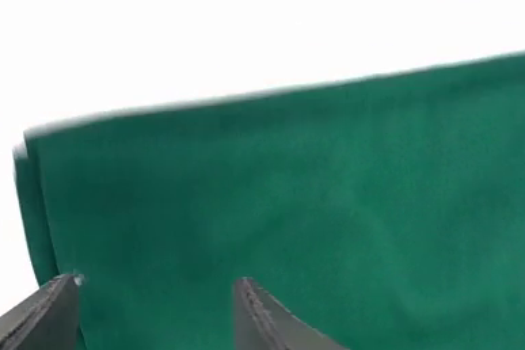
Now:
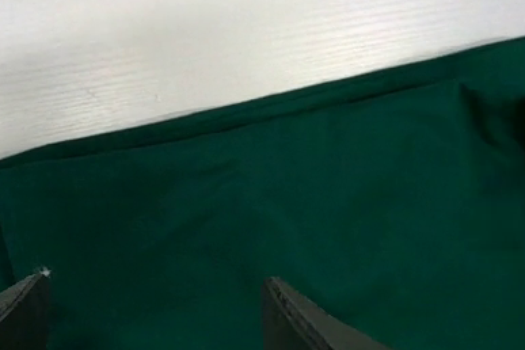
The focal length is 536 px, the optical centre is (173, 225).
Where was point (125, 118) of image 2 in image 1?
[199, 93]
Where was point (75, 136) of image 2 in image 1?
[140, 110]
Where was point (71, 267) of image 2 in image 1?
[123, 262]
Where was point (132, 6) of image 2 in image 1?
out of view
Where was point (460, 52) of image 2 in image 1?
out of view
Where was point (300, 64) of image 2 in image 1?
[406, 43]
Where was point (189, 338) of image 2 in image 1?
out of view
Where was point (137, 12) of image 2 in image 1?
out of view
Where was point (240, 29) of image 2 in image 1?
out of view
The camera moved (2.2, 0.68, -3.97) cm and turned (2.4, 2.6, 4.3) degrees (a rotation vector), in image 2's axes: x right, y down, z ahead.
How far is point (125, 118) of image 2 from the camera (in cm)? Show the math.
Match in image 1: (199, 93)
Lens distortion: small
Corrected for the turn = (199, 93) rotated by (-2.4, -2.6, -4.3) degrees = (166, 116)
Disparity in x = 166 - 125 = 41 px
Pixels from centre = 166 - 173 = -7 px
Depth = (focal length * move right - pixels from centre * move ahead) / disparity = (536 * 2.2 - (-7) * (-3.97)) / 41 = (1179.2 - 27.79) / 41 = 1151.41 / 41 = 28.1 cm
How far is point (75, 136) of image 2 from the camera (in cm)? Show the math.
Match in image 1: (140, 110)
Lens distortion: small
Corrected for the turn = (140, 110) rotated by (-2.4, -2.6, -4.3) degrees = (108, 137)
Disparity in x = 108 - 75 = 33 px
Pixels from centre = 108 - 173 = -65 px
Depth = (focal length * move right - pixels from centre * move ahead) / disparity = (536 * 2.2 - (-65) * (-3.97)) / 33 = (1179.2 - 258.05) / 33 = 921.15 / 33 = 27.9 cm
